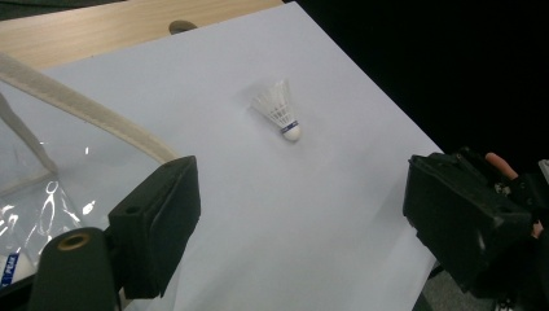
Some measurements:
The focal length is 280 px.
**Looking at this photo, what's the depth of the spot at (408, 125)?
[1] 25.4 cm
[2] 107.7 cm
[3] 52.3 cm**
[3]

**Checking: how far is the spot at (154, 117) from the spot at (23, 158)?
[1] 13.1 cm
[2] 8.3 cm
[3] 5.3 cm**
[1]

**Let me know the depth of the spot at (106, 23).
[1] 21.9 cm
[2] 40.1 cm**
[2]

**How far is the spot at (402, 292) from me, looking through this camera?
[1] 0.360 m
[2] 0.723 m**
[1]

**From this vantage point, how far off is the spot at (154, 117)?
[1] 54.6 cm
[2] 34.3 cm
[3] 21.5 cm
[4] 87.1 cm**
[2]

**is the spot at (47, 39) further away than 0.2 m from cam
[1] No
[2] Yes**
[2]

